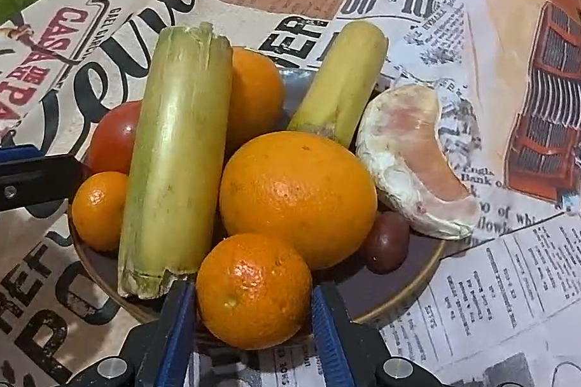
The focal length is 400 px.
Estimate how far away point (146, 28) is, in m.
0.31
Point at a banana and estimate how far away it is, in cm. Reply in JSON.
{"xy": [342, 83], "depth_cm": 19.9}
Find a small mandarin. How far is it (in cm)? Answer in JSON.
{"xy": [100, 207], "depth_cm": 15.2}
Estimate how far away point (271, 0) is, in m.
0.34
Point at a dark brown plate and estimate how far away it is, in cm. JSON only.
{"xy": [409, 281], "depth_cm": 14.0}
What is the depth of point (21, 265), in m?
0.19
